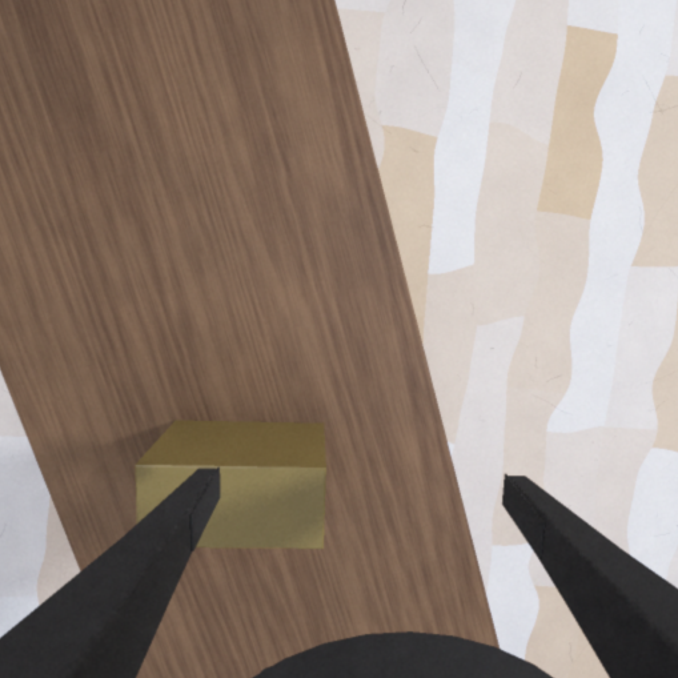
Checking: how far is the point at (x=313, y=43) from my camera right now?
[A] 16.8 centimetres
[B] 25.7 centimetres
B
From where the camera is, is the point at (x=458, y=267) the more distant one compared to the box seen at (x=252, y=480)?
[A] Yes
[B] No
A
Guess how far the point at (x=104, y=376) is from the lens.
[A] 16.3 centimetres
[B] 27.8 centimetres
B
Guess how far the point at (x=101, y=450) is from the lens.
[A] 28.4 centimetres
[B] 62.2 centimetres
A
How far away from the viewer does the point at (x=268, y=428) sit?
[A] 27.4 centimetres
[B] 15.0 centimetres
A
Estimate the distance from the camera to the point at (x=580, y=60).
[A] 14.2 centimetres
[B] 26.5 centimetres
B
